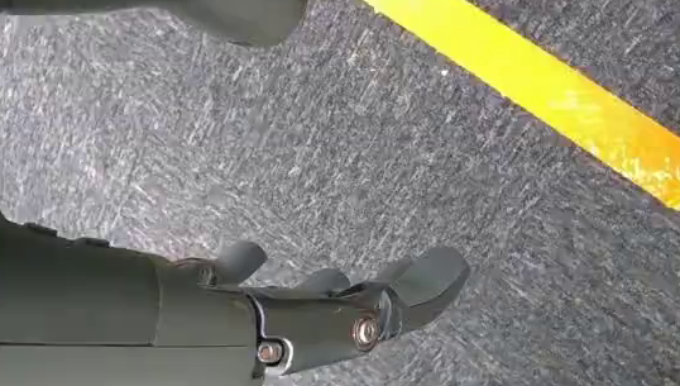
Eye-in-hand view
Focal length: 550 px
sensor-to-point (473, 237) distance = 0.76 metres.
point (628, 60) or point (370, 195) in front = Point (628, 60).
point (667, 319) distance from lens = 0.69 metres.
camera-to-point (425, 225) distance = 0.79 metres.
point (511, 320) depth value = 0.77 metres.
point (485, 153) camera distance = 0.72 metres.
